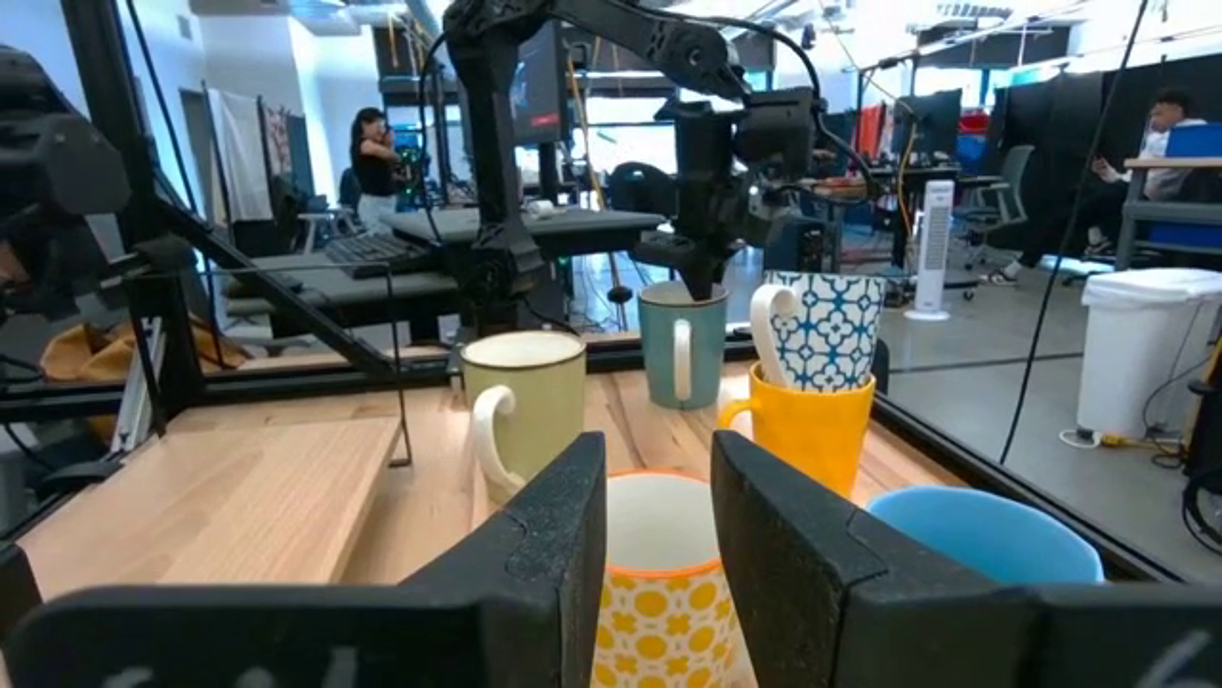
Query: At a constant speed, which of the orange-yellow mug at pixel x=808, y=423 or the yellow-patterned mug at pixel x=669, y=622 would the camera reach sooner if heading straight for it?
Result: the yellow-patterned mug
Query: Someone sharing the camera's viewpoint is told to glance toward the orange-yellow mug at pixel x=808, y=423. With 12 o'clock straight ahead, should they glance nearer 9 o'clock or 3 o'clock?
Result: 3 o'clock
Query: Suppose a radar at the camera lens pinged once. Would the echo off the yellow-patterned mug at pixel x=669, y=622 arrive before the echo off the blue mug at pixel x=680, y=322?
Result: yes
